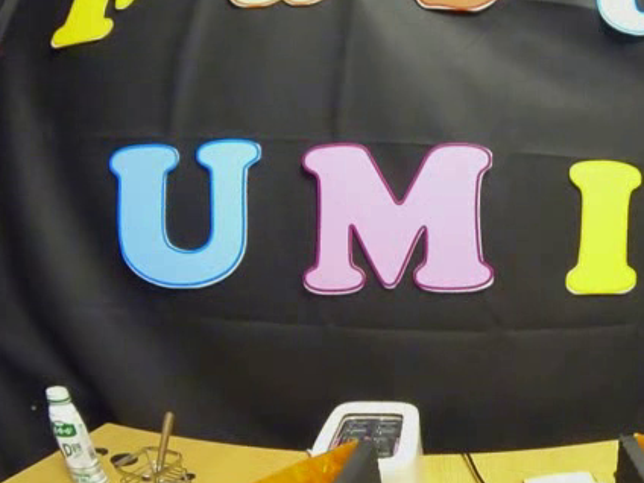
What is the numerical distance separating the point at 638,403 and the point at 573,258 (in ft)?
1.360

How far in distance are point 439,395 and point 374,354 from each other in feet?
0.532

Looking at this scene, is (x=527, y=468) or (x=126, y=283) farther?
(x=126, y=283)

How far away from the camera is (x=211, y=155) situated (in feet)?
3.265

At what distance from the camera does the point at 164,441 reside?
670mm

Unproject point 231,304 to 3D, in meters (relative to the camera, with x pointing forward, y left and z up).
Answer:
(0.993, 0.190, -0.142)

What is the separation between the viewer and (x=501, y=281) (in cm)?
92.3

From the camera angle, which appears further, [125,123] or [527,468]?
[125,123]

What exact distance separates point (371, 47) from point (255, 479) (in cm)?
95.6

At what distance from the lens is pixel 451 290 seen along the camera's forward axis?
937 millimetres

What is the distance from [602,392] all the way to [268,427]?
721mm

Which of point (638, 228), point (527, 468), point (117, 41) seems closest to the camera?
point (527, 468)

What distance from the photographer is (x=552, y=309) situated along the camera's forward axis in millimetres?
907

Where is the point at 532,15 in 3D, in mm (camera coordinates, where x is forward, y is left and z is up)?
(932, -433, 584)

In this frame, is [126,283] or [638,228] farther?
[126,283]

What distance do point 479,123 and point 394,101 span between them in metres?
0.182

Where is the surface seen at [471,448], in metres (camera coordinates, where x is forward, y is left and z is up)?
(0.919, -0.280, -0.496)

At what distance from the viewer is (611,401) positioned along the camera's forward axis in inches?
34.66

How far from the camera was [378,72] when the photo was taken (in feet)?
3.159

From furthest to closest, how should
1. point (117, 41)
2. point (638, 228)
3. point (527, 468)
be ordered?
point (117, 41) > point (638, 228) > point (527, 468)

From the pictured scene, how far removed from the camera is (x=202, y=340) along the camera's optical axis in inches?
39.43

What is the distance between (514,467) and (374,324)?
40.4cm

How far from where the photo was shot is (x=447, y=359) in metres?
0.933
